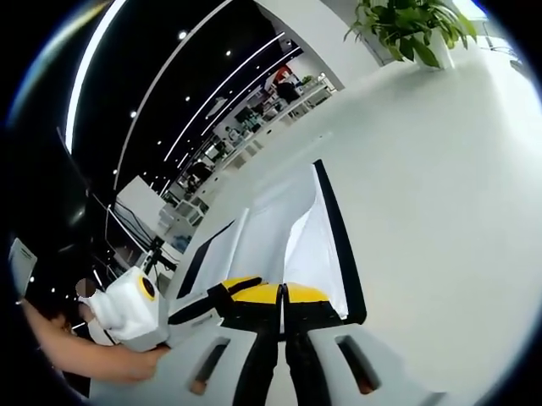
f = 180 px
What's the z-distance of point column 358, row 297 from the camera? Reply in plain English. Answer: I'd estimate 4.8 inches.
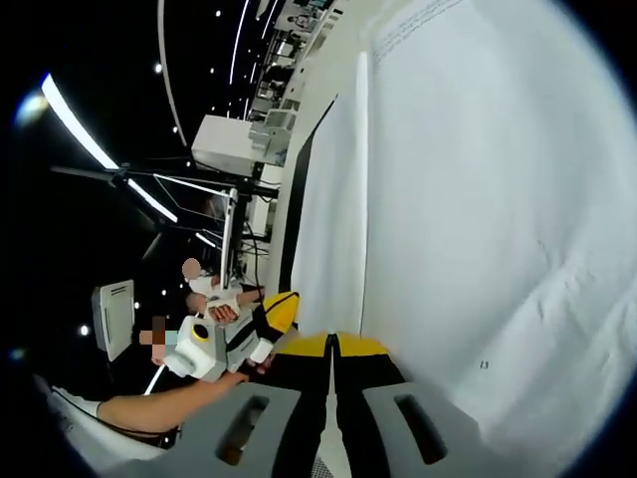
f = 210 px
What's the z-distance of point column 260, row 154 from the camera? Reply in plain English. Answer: I'd estimate 149.7 inches.
